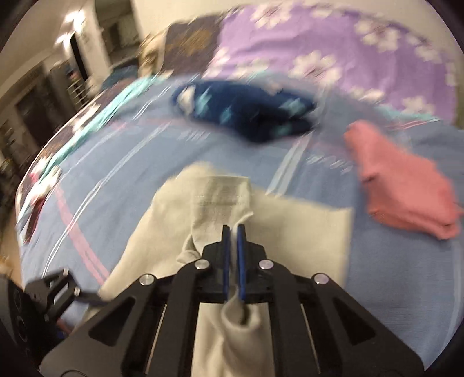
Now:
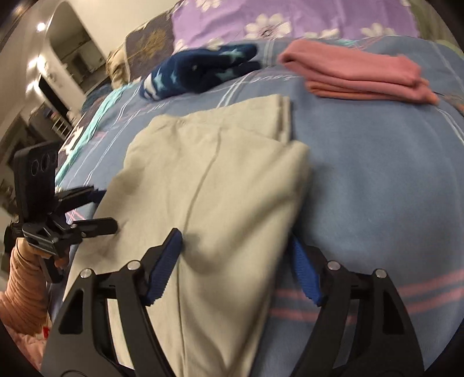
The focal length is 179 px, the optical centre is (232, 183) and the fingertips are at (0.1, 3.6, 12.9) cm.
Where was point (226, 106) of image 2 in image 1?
[287, 195]
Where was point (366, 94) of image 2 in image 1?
[411, 226]
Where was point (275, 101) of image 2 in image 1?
[343, 223]
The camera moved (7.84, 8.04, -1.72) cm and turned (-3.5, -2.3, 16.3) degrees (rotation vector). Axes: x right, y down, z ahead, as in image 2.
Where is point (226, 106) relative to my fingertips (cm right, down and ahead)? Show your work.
In image 1: (287, 195)
Lens distortion: small
Without the rotation = (287, 195) rotated by (3.5, 2.3, -16.3) degrees = (295, 167)
Parallax in x = 295 − 226 = 69 px
Pixels from centre = 295 − 232 = 63 px
Depth = (focal length × move right − pixels from centre × move ahead) / parallax = (179 × 7.84 − 63 × (-1.72)) / 69 = (1403.36 − (-108.36)) / 69 = 1511.72 / 69 = 21.9 cm
Right of the camera ≈ -0.8 cm
Down from the camera ≈ -10.1 cm
Offset = (right, down, depth) − fingertips = (-0.8, -10.1, 21.9) − (0.1, 3.6, 12.9) = (-0.9, -13.7, 9.0) cm
Between the fingers? no
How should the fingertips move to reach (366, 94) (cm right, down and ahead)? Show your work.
In image 1: (411, 226)
Lens distortion: too large to triangulate
Depth by eye ≈ 13.8 cm
Right of the camera ≈ 14.9 cm
Down from the camera ≈ -10.0 cm
Offset = (right, down, depth) − fingertips = (14.9, -10.0, 13.8) − (0.1, 3.6, 12.9) = (14.8, -13.6, 0.9) cm
Between the fingers? no
